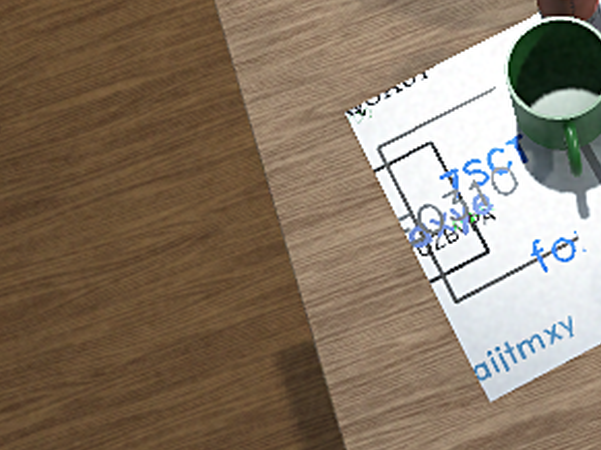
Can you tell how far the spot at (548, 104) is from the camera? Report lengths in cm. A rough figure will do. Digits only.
97
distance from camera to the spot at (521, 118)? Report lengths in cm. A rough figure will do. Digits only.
93
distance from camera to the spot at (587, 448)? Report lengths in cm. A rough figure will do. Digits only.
90
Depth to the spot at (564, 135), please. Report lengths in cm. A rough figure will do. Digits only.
89
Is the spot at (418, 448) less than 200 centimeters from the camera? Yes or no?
yes
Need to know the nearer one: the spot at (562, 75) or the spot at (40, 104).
spot at (562, 75)
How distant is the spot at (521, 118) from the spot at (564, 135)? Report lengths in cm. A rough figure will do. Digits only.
5
